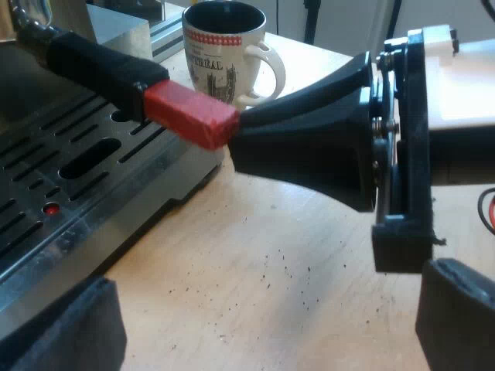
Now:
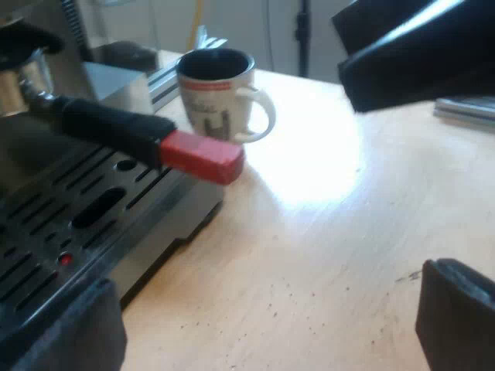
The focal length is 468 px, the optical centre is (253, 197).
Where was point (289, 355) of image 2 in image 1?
[280, 329]
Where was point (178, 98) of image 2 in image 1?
[181, 52]
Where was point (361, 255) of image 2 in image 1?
[361, 233]
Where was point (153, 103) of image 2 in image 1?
[154, 55]
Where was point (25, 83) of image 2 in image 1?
[18, 10]
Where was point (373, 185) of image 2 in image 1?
hidden
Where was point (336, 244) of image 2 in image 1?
[336, 220]
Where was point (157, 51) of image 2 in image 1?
[161, 2]
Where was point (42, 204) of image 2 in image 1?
[30, 149]
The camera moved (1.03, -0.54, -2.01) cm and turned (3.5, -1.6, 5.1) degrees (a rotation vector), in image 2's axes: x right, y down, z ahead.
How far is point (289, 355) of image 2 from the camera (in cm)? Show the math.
In image 1: (280, 329)
Lens distortion: small
With the camera's turn undone = (280, 329) rotated by (-3.5, 1.6, -5.1) degrees = (307, 357)
Shift in x = 307 - 289 = 18 px
Pixels from centre = 307 - 253 = 54 px
Depth = (focal length × move right - pixels from centre × move ahead) / shift = (468 × 1.03 - 54 × (-2.01)) / 18 = (482.04 - (-108.54)) / 18 = 590.58 / 18 = 32.8 cm
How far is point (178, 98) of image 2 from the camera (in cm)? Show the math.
In image 1: (181, 52)
Lens distortion: small
With the camera's turn undone = (181, 52) rotated by (-3.5, 1.6, -5.1) degrees = (184, 89)
Shift in y = 89 - 98 = -9 px, too small to triangulate
Depth by eye ≈ 63.8 cm
